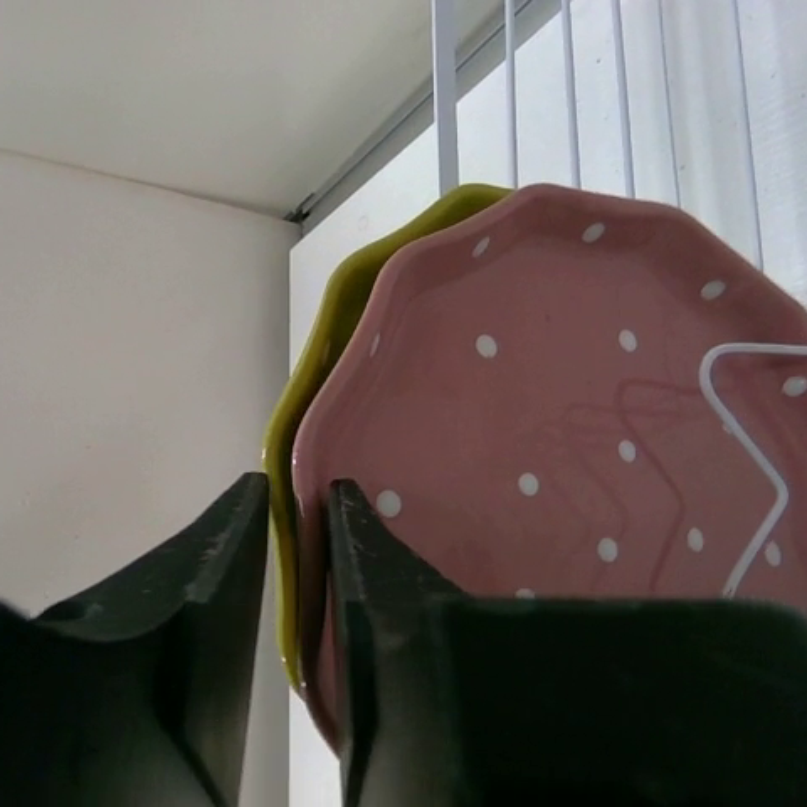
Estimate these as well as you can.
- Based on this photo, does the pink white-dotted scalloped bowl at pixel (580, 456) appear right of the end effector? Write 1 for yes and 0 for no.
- 1
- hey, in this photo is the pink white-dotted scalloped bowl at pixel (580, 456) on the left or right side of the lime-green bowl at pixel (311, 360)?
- right
